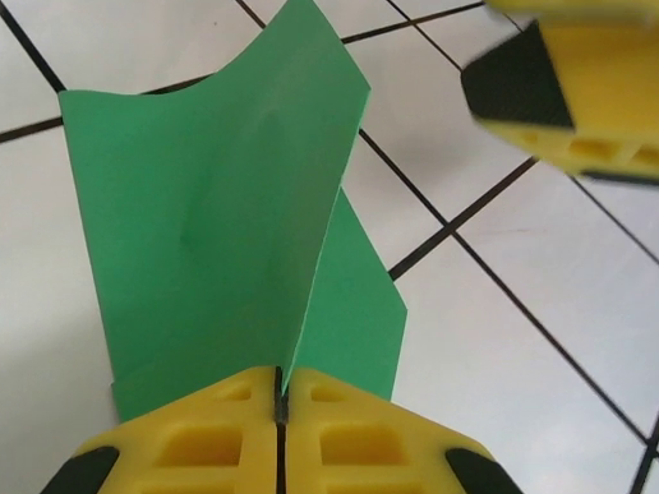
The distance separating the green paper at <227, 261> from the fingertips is 0.043 m.
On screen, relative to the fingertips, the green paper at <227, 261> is higher.
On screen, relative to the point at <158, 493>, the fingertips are higher.
